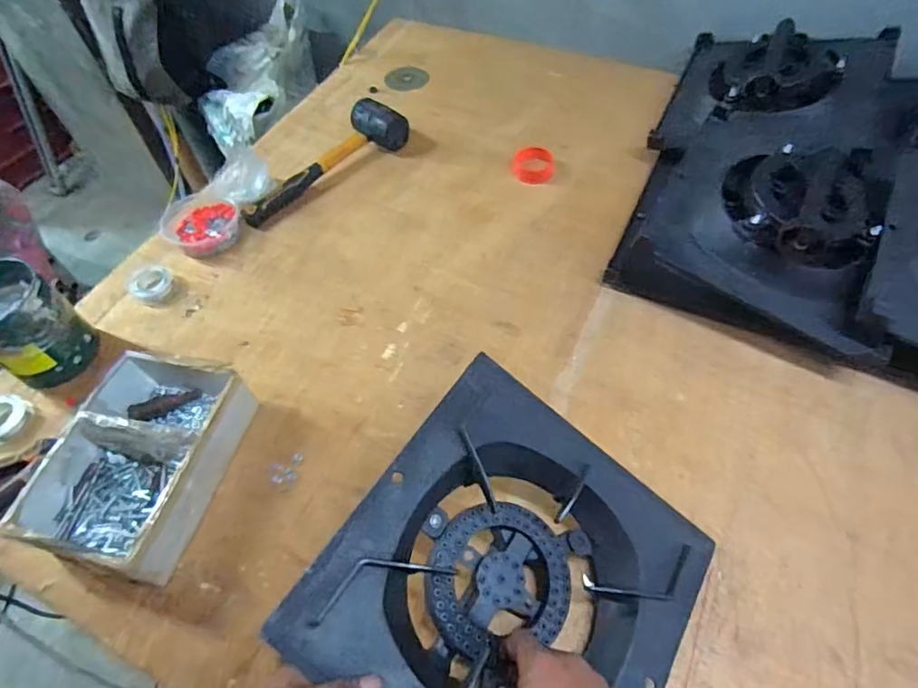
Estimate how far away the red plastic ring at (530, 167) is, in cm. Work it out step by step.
Opposite edges: (511, 165), (554, 165)
Physical size ≈ 7.1 cm
Size in pixels = 554 - 511 = 43 px
Focal length ≈ 530 px
Distance = focal length * physical size / size in pixels = 530 * 7.1 / 43 = 87.5 cm
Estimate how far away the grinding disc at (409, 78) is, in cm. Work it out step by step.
Opposite edges: (384, 82), (429, 76)
Physical size ≈ 9.4 cm
Size in pixels = sqrt((429 - 384)^2 + (82 - 76)^2) = 45 px
Distance = focal length * physical size / size in pixels = 530 * 9.4 / 45 = 110.7 cm
